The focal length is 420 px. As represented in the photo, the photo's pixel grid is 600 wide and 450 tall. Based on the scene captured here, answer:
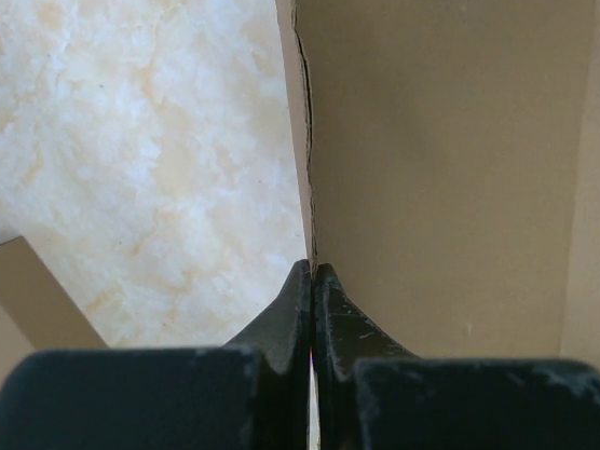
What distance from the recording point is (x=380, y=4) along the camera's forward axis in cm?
21.6

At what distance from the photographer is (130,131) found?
36.0cm

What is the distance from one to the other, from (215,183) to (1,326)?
0.886 ft

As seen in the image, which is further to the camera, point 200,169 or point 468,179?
point 200,169

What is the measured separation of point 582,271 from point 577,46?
135 millimetres

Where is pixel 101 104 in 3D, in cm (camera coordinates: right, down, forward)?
(-16.8, -10.3, 36.1)

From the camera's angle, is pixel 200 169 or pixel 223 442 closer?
pixel 223 442

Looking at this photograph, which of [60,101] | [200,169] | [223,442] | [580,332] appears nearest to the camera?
[223,442]

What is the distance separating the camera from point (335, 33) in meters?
0.219

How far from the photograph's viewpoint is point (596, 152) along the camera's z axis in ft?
0.775

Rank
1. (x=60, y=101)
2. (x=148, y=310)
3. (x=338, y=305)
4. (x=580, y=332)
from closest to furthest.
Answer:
(x=338, y=305), (x=580, y=332), (x=60, y=101), (x=148, y=310)

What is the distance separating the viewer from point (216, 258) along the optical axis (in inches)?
14.65

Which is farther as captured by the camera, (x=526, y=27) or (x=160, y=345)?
(x=160, y=345)

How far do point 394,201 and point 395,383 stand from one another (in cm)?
22.2

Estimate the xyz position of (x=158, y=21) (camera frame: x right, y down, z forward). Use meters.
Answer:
(-0.106, -0.153, 0.316)

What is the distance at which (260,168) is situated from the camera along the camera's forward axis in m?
0.326

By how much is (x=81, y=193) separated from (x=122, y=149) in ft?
0.243

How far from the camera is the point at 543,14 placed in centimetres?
21.9

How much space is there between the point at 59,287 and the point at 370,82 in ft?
1.329

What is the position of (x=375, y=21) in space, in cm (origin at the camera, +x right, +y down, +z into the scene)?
(4.0, -10.8, 21.8)

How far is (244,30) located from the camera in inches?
11.57

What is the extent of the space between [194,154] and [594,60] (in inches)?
10.94

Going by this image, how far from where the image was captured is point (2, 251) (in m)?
0.436
